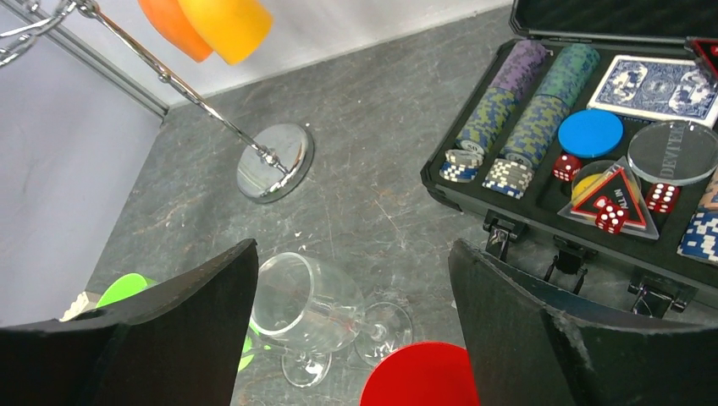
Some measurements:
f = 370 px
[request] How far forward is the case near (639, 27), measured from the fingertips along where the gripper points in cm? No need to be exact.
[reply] 27 centimeters.
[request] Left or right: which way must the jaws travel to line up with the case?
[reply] Right.
